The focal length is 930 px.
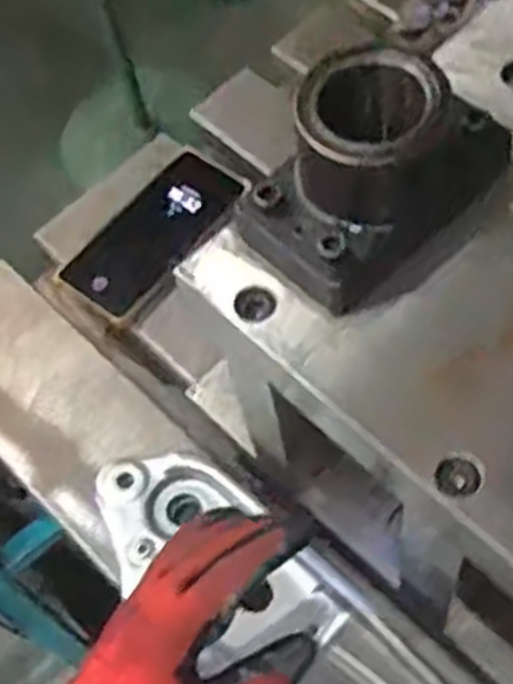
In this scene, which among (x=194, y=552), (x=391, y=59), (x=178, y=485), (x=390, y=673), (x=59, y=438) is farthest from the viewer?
(x=59, y=438)

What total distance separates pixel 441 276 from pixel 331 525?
189mm

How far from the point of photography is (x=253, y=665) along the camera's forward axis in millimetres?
451

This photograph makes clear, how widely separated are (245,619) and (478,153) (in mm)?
306

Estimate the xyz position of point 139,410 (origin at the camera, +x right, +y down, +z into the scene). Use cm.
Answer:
(-8.8, 5.2, 70.6)

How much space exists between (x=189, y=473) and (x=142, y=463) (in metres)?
0.032

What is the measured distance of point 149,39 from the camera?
2.515m

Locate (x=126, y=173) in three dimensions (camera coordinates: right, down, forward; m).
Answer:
(-0.110, -0.141, 0.820)

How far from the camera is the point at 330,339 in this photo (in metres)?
0.460

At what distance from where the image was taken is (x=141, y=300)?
73.7cm

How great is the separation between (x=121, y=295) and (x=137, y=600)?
32.6 cm

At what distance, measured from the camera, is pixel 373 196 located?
0.471 meters

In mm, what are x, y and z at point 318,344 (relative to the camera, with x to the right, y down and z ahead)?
(30, 2, 459)

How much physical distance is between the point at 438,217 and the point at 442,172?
0.072ft

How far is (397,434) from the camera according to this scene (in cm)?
44.3

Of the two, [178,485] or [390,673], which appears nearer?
[390,673]

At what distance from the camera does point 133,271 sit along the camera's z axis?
753 mm

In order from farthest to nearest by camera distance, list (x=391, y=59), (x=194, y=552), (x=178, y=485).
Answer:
(x=178, y=485), (x=194, y=552), (x=391, y=59)

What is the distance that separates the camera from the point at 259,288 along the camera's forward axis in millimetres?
481

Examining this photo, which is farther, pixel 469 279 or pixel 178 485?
pixel 178 485

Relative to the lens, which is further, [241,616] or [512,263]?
[241,616]

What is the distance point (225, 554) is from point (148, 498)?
6.68 inches

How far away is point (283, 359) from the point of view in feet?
1.499
